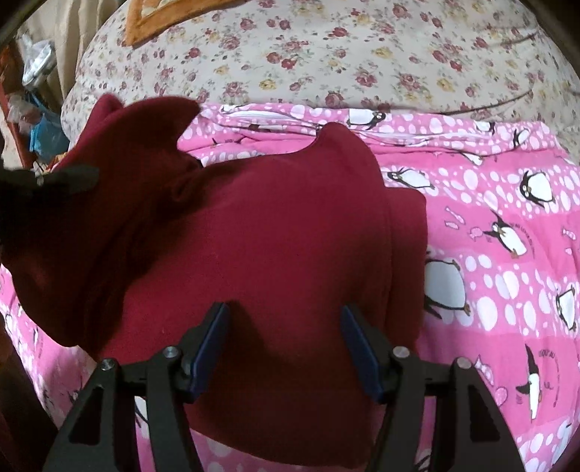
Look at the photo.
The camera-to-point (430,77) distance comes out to 0.215 m.
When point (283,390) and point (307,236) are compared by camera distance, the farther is point (307,236).
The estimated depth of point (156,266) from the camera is 0.121 m.
